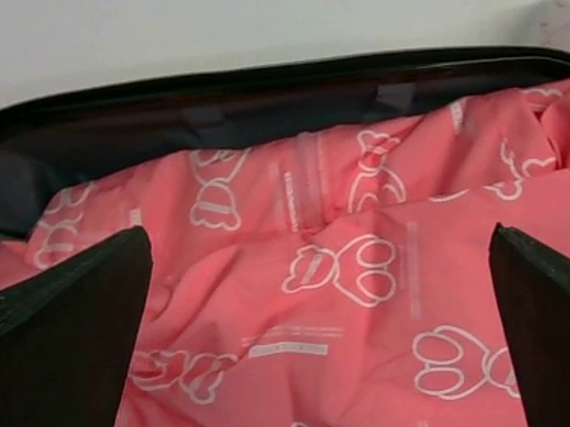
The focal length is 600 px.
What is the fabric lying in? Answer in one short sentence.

It is lying in what looks like a black bin or tray with a shiny rim.

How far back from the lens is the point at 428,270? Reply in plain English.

The point at 428,270 appears at a camera distance of 31.7 centimetres.

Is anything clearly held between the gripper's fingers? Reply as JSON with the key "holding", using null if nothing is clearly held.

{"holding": null}

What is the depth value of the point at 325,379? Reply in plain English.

Along the camera's viewing axis, the point at 325,379 is 32.4 centimetres out.

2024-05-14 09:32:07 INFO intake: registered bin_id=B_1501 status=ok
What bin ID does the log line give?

B_1501

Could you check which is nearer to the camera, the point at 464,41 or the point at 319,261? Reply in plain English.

In the depth comparison of the point at 464,41 and the point at 319,261, the closer one is the point at 319,261.

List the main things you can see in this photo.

patterned fabric, black container, two gripper fingers

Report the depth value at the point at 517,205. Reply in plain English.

The scene depth at the point at 517,205 is 30.4 centimetres.

